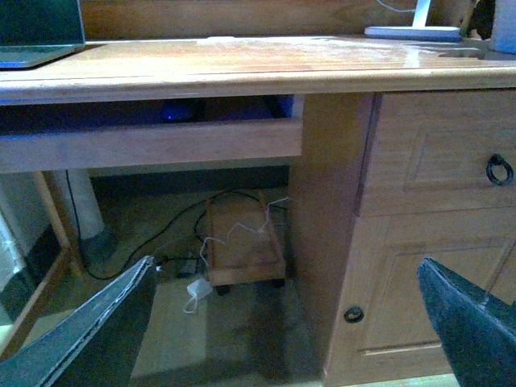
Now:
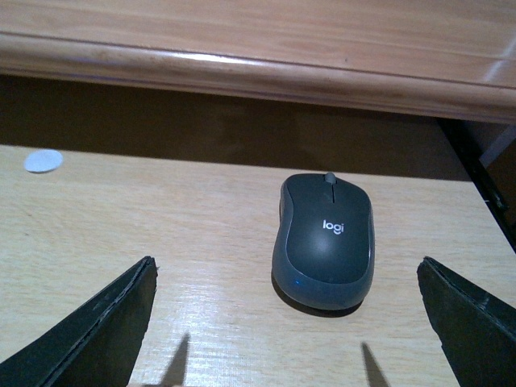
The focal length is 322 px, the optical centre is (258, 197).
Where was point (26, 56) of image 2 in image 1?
out of view
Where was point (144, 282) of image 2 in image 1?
on the gripper
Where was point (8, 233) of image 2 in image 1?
out of view
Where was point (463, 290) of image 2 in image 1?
on the gripper
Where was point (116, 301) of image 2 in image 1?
on the gripper
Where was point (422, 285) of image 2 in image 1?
on the gripper
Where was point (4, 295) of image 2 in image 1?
out of view
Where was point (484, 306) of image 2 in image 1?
on the gripper
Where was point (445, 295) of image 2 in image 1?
on the gripper
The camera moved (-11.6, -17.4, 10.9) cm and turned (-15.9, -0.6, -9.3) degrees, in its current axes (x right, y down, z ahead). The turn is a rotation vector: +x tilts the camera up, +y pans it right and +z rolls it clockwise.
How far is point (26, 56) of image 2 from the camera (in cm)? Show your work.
Match in image 1: out of view, so can't triangulate
Estimated depth ≈ 18.0 cm
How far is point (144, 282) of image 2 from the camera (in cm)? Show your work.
Match in image 1: it moves with the camera, so can't triangulate
Estimated depth ≈ 9.1 cm
